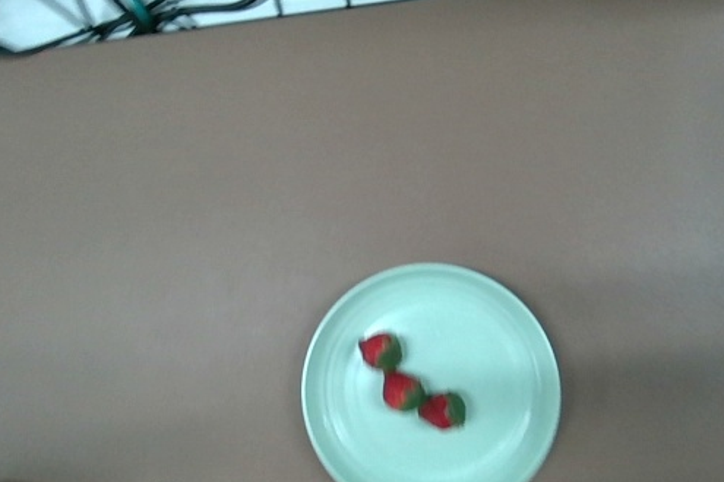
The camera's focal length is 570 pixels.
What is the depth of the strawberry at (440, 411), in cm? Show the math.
Actual size ≈ 3.5 cm
Opposite edges: (419, 411), (464, 411)
Size in the image = 464 − 419 = 45 px
Distance from the camera = focal length × actual size / size in the image = 570 × 3.5 / 45 = 44.3 cm
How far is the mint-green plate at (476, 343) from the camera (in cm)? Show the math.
Actual size ≈ 19.9 cm
Opposite edges: (302, 393), (559, 393)
Size in the image = 559 − 302 = 257 px
Distance from the camera = focal length × actual size / size in the image = 570 × 19.9 / 257 = 44.1 cm
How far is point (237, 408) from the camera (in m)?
0.474
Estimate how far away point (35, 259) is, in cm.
48.6
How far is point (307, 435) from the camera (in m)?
0.470
